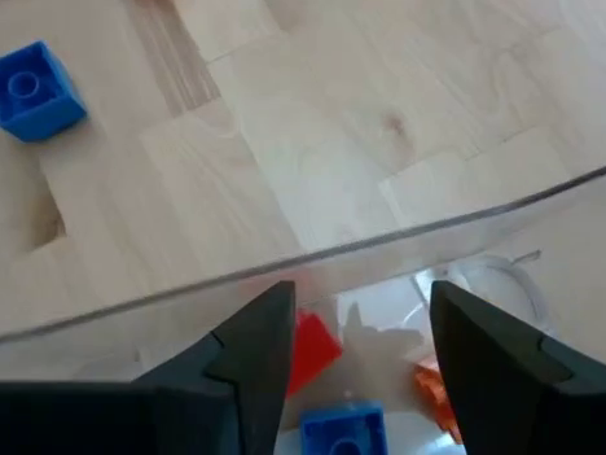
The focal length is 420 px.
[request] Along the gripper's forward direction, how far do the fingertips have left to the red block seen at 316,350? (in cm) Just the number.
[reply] 4.9
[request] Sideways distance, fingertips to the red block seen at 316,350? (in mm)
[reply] 14 to the left
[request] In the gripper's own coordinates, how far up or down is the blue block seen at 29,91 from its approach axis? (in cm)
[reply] 4.5 up
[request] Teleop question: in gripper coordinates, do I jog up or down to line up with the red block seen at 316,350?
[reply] down
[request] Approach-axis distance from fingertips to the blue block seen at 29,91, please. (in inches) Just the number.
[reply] 4.1
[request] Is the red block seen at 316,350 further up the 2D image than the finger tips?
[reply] no
